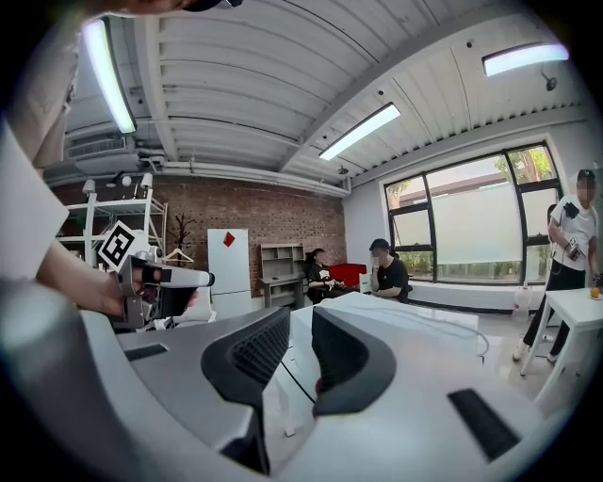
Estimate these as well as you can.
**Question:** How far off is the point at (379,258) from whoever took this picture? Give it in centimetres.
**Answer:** 154.4 cm

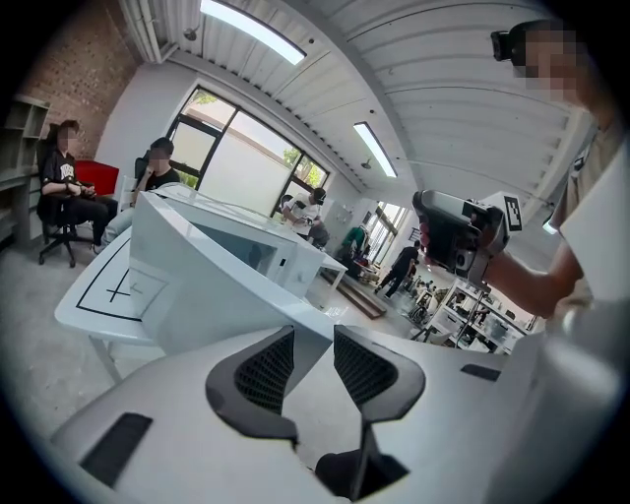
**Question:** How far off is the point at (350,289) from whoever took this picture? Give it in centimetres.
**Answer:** 369.0 cm

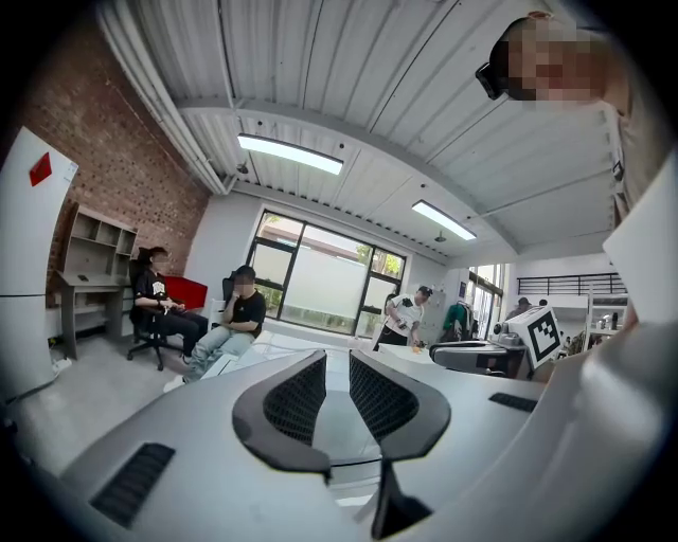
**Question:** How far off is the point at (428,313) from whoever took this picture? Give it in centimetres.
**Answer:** 331.2 cm

